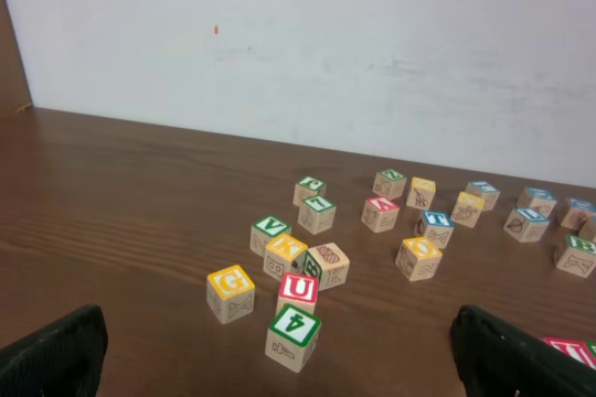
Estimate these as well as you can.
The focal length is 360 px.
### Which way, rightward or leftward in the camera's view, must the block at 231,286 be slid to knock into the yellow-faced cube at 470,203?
rightward

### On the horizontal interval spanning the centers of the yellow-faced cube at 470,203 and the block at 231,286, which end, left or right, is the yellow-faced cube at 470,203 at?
right

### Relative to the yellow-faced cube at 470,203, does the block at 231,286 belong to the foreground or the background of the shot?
the foreground

